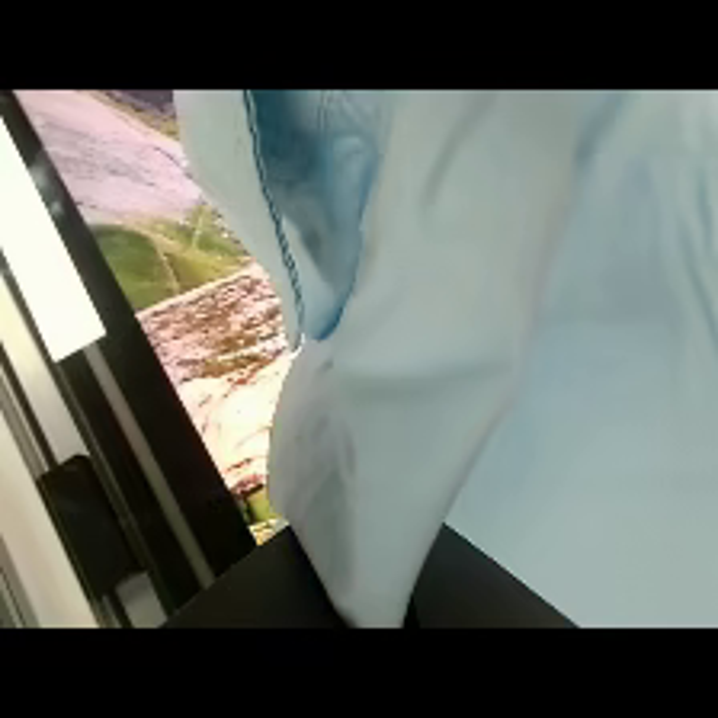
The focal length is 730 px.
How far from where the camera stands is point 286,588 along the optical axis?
11.8 cm

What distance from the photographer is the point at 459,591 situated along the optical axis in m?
0.117
